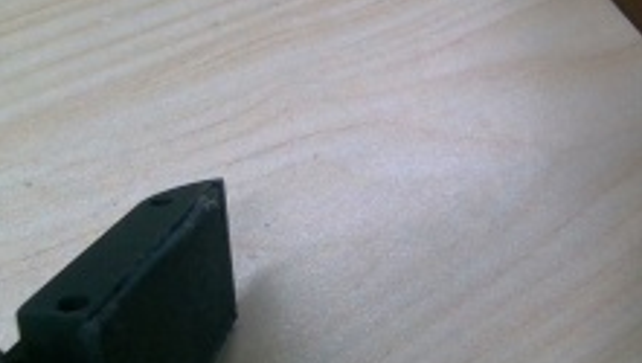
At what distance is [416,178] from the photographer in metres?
0.111

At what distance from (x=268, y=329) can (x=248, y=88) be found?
1.92 inches

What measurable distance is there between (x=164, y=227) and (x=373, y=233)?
0.040 m

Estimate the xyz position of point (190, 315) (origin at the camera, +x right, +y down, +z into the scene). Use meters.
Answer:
(-0.016, 0.016, 0.080)

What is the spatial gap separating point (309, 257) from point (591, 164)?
0.053 metres

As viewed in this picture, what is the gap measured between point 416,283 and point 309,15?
63 millimetres

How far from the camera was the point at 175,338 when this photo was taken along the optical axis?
3.02 inches

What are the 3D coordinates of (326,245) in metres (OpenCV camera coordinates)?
(0.001, 0.011, 0.107)

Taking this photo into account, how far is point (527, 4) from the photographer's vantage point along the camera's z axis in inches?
5.04

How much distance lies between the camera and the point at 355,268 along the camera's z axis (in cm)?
10.4

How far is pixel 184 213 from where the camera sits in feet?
0.272

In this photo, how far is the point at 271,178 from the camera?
4.53 inches

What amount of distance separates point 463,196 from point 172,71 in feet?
0.207

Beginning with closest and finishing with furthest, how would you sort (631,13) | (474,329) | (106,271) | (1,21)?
(106,271) → (474,329) → (631,13) → (1,21)

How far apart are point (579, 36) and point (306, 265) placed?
0.072 m

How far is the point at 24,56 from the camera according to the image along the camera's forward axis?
5.40 inches

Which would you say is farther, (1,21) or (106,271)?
(1,21)

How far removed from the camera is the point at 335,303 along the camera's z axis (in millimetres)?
102

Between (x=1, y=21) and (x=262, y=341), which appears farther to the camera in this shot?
(x=1, y=21)

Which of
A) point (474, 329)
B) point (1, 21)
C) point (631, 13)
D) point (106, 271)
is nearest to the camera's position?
point (106, 271)

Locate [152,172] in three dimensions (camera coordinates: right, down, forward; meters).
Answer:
(-0.029, -0.002, 0.119)

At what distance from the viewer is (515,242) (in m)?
0.103
